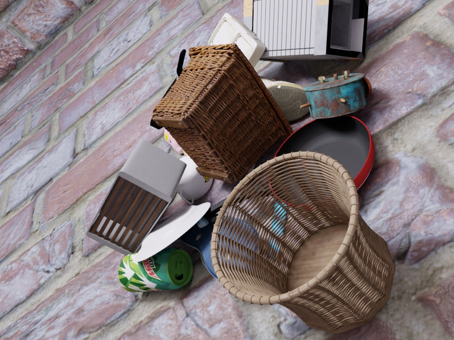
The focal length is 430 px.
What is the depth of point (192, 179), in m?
0.985
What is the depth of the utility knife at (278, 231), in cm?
81.9
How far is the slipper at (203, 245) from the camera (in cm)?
85.7
